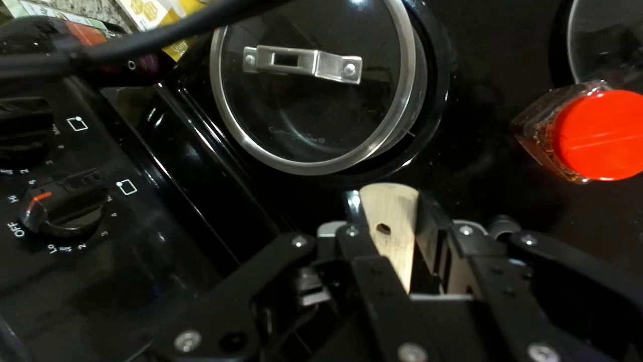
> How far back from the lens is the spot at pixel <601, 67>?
approximately 328 millimetres
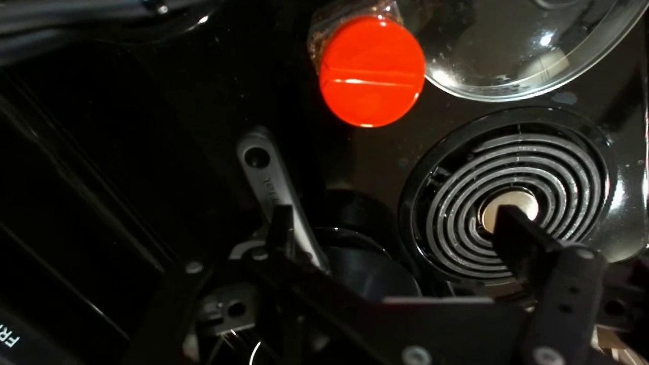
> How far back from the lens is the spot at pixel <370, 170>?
approximately 391 millimetres
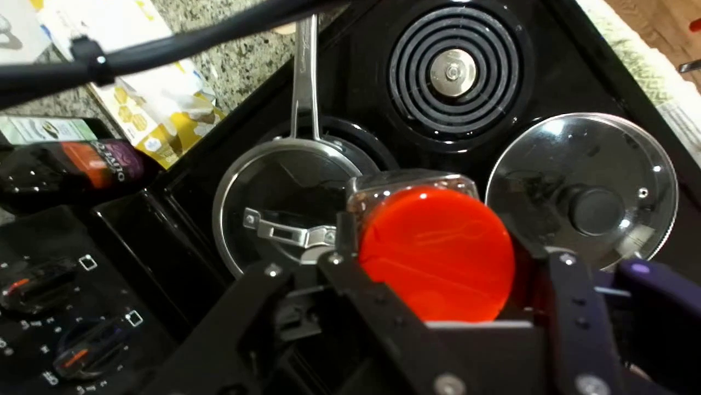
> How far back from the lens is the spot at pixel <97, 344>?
approximately 342 millimetres
